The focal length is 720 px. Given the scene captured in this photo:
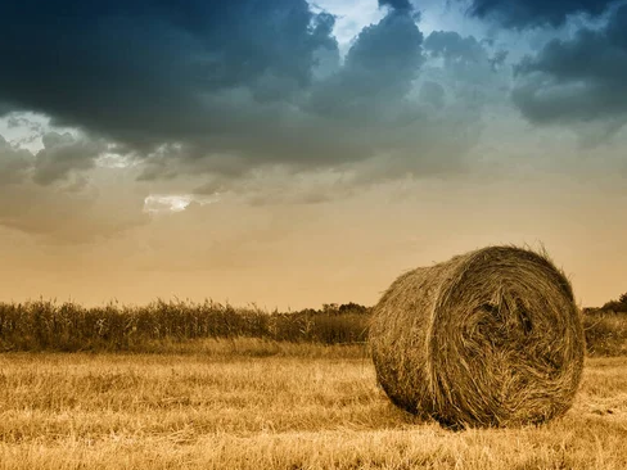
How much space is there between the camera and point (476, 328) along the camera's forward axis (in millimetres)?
8647

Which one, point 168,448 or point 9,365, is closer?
point 168,448

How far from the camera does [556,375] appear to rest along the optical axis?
886 cm

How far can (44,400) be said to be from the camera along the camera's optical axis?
9.68 m

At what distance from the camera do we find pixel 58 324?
22.1 metres

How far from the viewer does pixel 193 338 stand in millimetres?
22616

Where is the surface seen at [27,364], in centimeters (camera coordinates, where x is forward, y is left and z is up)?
(1470, 577, -261)

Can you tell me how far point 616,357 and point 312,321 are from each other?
9718 millimetres

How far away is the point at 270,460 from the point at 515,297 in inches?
179

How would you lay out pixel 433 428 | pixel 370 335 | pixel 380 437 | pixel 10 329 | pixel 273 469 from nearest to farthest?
pixel 273 469 < pixel 380 437 < pixel 433 428 < pixel 370 335 < pixel 10 329

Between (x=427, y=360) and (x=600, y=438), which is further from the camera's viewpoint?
(x=427, y=360)

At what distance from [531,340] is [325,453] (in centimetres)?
418

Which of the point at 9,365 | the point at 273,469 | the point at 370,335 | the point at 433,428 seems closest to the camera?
the point at 273,469

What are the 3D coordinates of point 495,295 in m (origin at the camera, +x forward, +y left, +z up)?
(8.72, -2.23, -0.75)

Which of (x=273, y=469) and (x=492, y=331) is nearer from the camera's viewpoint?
(x=273, y=469)

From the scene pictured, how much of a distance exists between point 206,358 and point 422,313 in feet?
33.8

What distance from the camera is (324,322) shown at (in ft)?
78.7

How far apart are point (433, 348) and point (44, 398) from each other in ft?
17.3

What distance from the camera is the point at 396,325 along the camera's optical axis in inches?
361

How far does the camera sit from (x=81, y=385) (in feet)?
36.0

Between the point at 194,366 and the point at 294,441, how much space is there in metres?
8.86

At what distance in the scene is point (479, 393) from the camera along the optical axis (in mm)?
8347

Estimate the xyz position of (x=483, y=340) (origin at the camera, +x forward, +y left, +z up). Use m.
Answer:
(8.69, -2.08, -1.30)
